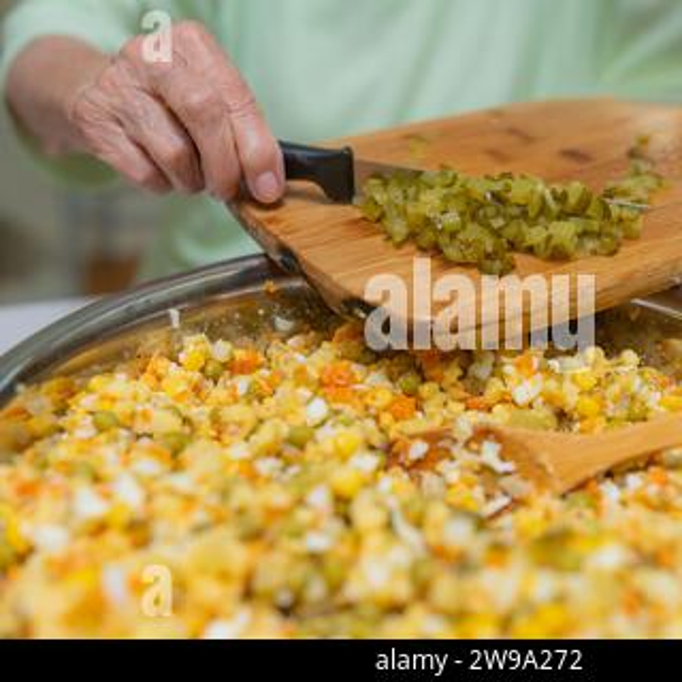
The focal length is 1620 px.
The physical width of the knife at (352, 171) comes out to 0.9 inches.
